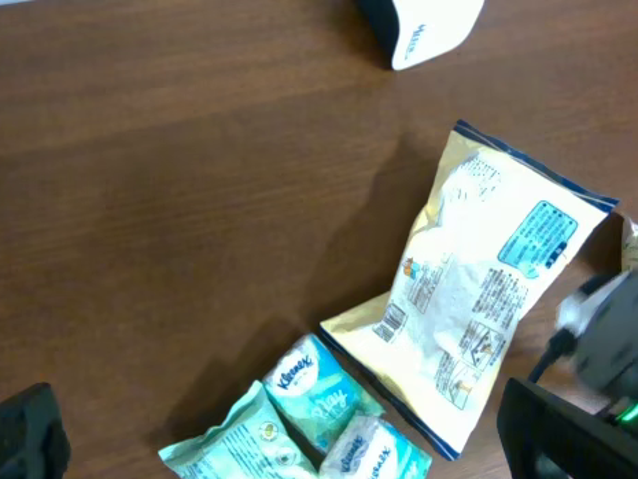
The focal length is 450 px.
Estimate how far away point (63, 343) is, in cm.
33.0
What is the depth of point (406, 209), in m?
0.38
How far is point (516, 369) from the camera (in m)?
0.35
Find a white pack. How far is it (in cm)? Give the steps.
Pixel: (508, 218)
Edge pixels: (387, 394), (533, 161)
Apparent span = √((533 - 387)² + (394 - 161)²) = 275 px
Physical span ≈ 20.4 cm
Depth = focal length · physical span / apparent span = 450 · 20.4 / 275 = 33.4 cm
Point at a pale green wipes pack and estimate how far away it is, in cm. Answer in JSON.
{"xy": [243, 459], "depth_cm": 28.8}
